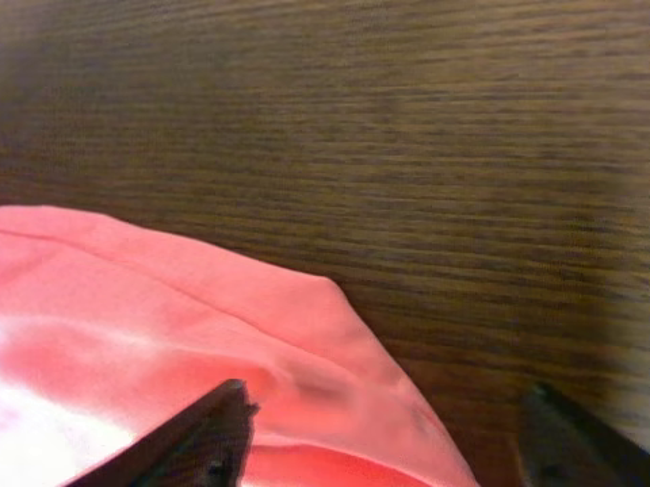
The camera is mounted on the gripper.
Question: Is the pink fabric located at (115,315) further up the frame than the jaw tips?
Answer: Yes

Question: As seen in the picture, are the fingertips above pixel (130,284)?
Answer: No

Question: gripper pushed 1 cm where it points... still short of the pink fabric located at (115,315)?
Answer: Yes

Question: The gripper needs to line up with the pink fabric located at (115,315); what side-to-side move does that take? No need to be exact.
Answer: 3 in to the left

